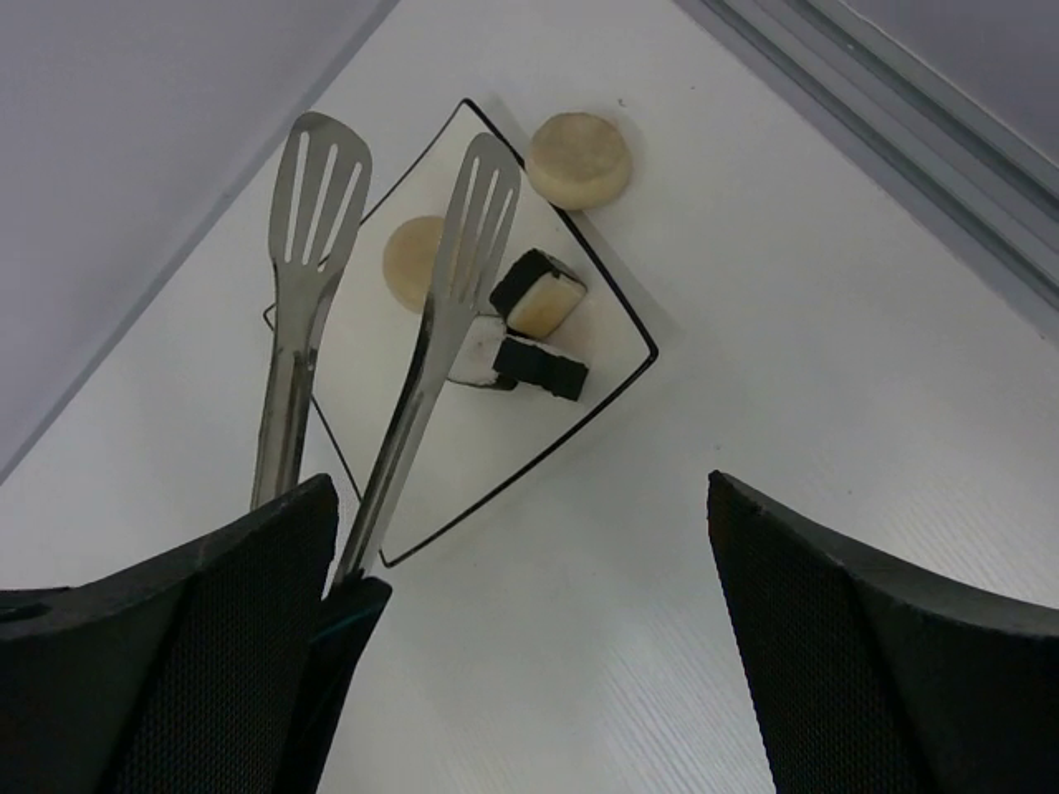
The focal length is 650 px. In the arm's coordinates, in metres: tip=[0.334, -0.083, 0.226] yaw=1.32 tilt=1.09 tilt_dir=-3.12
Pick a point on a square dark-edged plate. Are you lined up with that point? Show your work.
Square dark-edged plate: at (487, 437)
Spot straight below the gripper: (710, 493)
Gap right in the image ≈ -0.132 m
Gap up in the image ≈ 0.035 m
Image right, in the arm's axes = (cos(yaw), sin(yaw)) = (cos(1.32), sin(1.32)) = (0.248, 0.969)
Image up, in the arm's axes = (-sin(yaw), cos(yaw)) = (-0.969, 0.248)
Move = gap right × image right + gap up × image up = -0.132 × (0.248, 0.969) + 0.035 × (-0.969, 0.248) = (-0.067, -0.119) m
Goal = tip + move = (0.334, -0.083) + (-0.067, -0.119) = (0.267, -0.202) m
Distance to move = √((-0.067)² + (-0.119)²) = 0.137 m
Lined up (within 0.02 m)? 0.137 ≥ 0.02, so no
